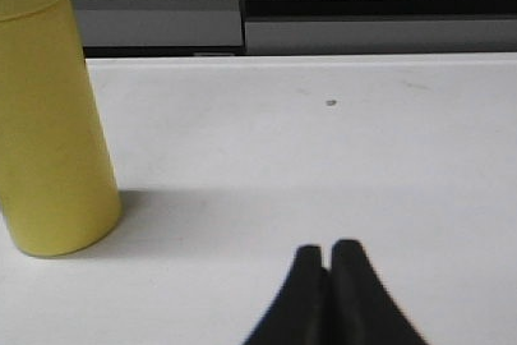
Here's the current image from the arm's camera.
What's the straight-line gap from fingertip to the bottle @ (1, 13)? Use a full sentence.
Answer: The separation between the fingertips and the bottle @ (1, 13) measures 9.3 inches.
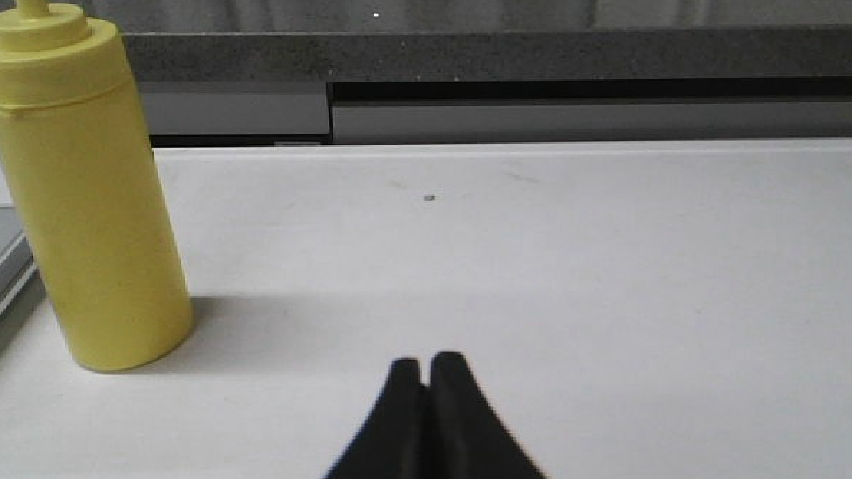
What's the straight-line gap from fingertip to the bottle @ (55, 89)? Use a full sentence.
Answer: The separation between the fingertips and the bottle @ (55, 89) measures 9.3 inches.
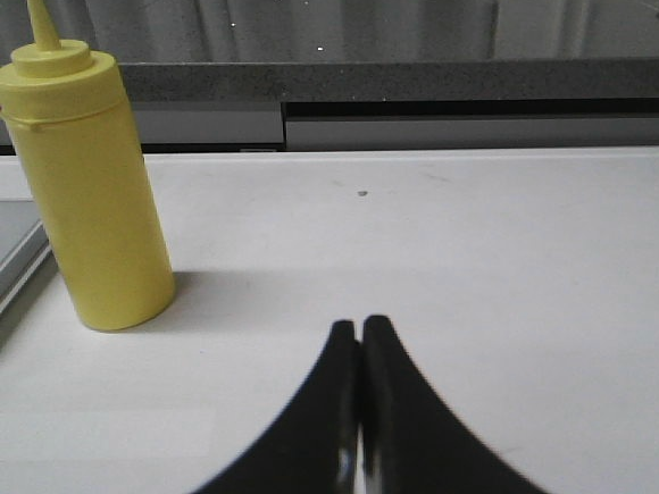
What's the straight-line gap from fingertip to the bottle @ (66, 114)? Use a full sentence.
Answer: The separation between the fingertips and the bottle @ (66, 114) measures 9.3 inches.
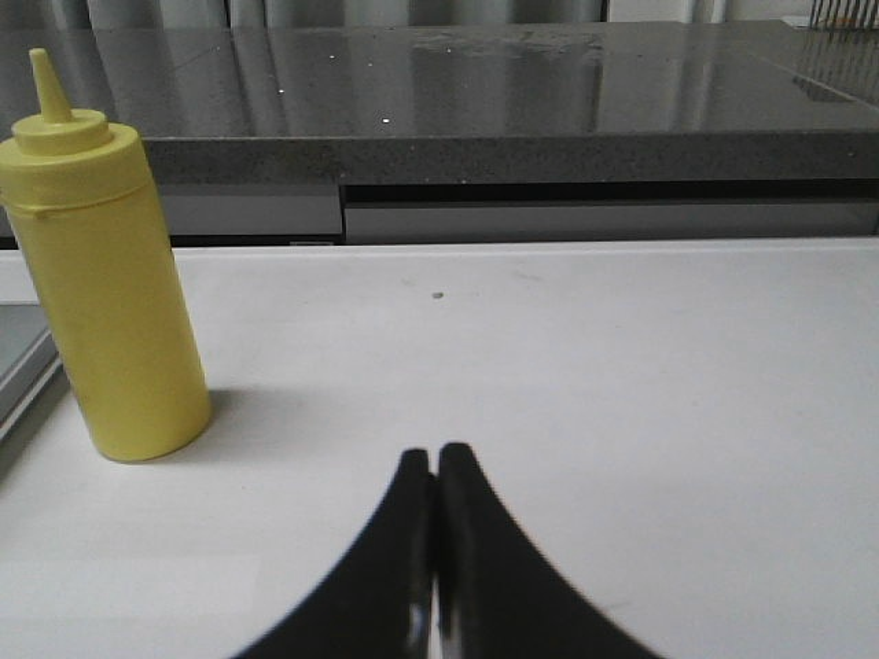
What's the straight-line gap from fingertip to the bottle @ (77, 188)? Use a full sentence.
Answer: The separation between the fingertips and the bottle @ (77, 188) measures 9.3 inches.
